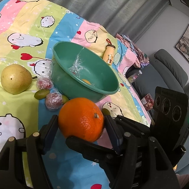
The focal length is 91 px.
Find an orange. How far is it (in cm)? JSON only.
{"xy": [81, 119], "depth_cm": 9.1}
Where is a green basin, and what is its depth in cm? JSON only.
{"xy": [86, 71], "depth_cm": 32.6}
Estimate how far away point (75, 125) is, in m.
0.090
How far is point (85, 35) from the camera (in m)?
0.449
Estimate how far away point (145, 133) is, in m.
0.113
